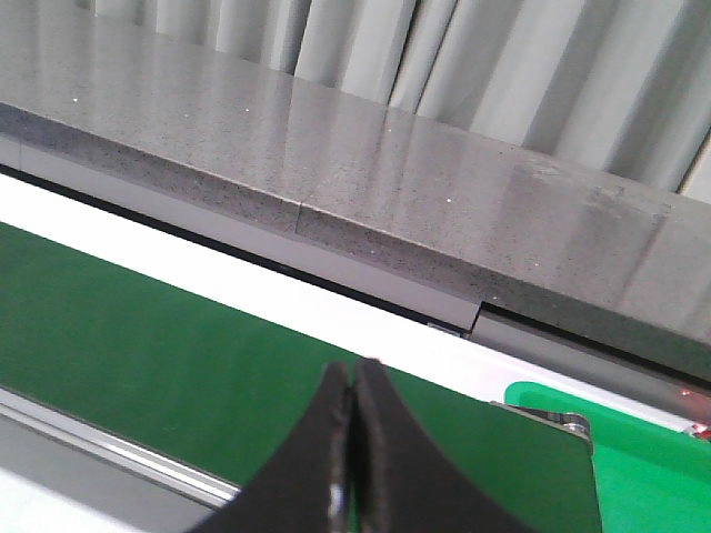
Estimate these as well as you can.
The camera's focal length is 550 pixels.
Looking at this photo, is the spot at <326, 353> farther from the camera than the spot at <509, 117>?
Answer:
nope
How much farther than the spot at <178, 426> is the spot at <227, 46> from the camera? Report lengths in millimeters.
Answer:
about 870 mm
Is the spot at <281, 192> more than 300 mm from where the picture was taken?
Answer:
yep
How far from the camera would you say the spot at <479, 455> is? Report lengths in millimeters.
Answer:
about 369 mm
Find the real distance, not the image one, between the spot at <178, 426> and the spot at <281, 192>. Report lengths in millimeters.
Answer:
about 329 mm
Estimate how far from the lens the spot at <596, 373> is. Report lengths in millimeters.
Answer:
about 598 mm
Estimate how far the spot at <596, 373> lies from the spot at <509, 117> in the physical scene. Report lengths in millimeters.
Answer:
about 651 mm
